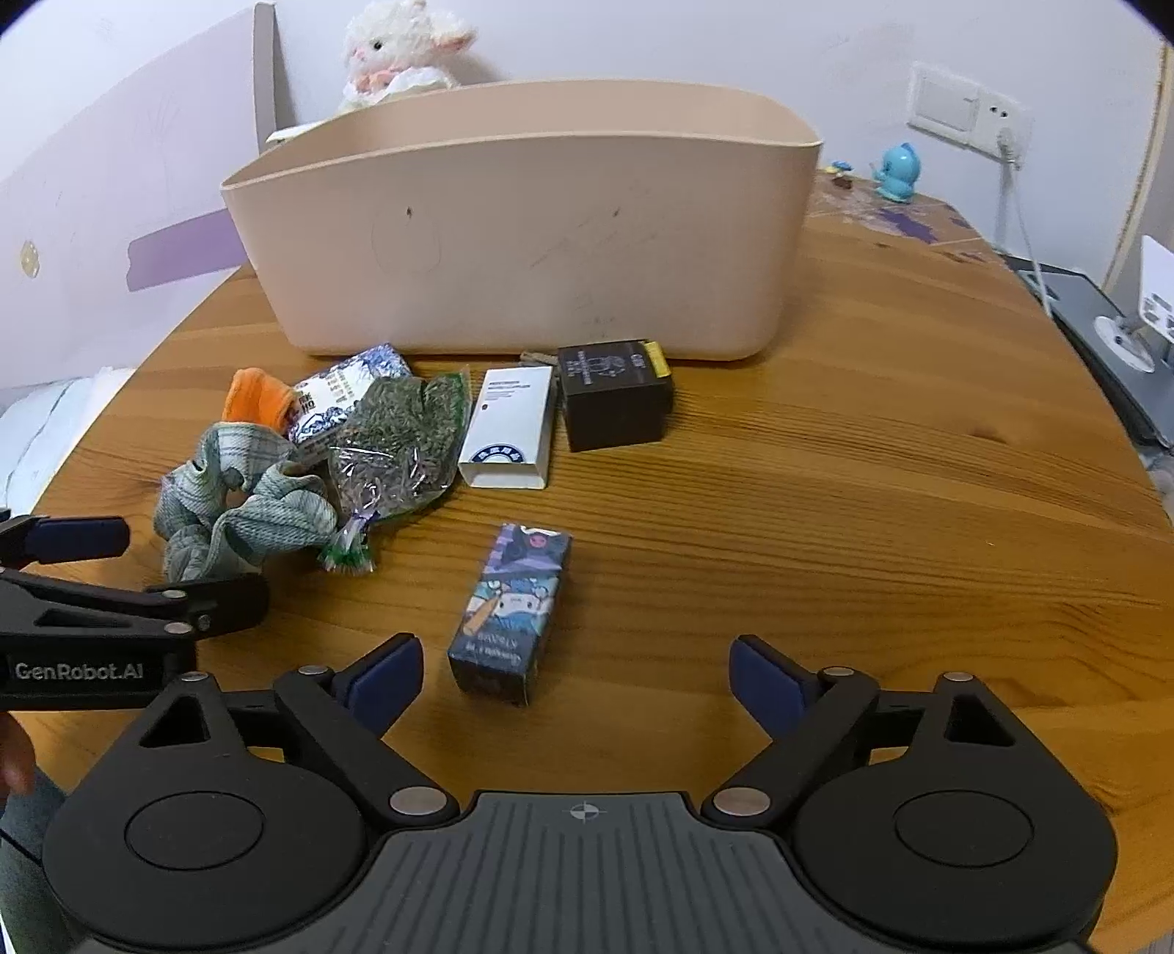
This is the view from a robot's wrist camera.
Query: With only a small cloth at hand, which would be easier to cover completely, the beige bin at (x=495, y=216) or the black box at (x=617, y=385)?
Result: the black box
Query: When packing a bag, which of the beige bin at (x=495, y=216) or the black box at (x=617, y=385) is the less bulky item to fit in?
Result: the black box
